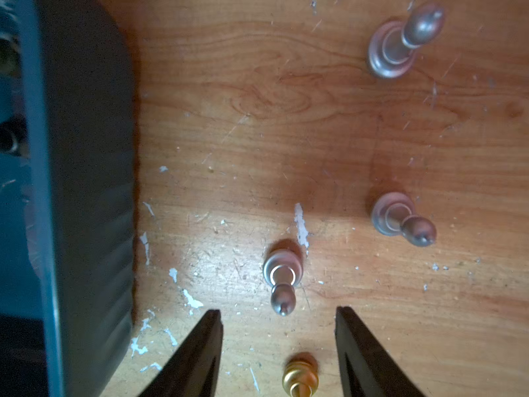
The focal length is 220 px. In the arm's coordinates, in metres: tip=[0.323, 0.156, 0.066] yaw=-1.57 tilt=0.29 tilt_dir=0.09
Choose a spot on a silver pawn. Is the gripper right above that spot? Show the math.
Silver pawn: pixel (281, 275)
Where the gripper would land: (280, 294)
Error right in the picture ≈ 0.000 m
Error up in the picture ≈ -0.001 m
Picture right, in the arm's axes = (cos(yaw), sin(yaw)) = (cos(-1.57), sin(-1.57)) = (0.001, -1.000)
Picture up, in the arm's axes = (-sin(yaw), cos(yaw)) = (1.000, 0.001)
Move = error right * picture right + error up * picture up = 0.000 * (0.001, -1.000) + (-0.001) * (1.000, 0.001) = (-0.001, 0.000) m
Goal = tip + move = (0.323, 0.156) + (-0.001, 0.000) = (0.322, 0.156) m
Distance to move = sqrt((-0.001)^2 + 0.000^2) = 0.001 m
Lined up (within 0.02 m)? 0.001 < 0.02, so yes
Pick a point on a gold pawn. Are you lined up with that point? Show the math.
Gold pawn: pixel (299, 378)
Where the gripper would land: (280, 294)
Error right in the picture ≈ 0.013 m
Error up in the picture ≈ -0.080 m
Picture right, in the arm's axes = (cos(yaw), sin(yaw)) = (cos(-1.57), sin(-1.57)) = (0.001, -1.000)
Picture up, in the arm's axes = (-sin(yaw), cos(yaw)) = (1.000, 0.001)
Move = error right * picture right + error up * picture up = 0.013 * (0.001, -1.000) + (-0.080) * (1.000, 0.001) = (-0.080, -0.013) m
Goal = tip + move = (0.323, 0.156) + (-0.080, -0.013) = (0.243, 0.143) m
Distance to move = sqrt((-0.080)^2 + (-0.013)^2) = 0.081 m
Lined up (within 0.02 m)? 0.081 >= 0.02, so no
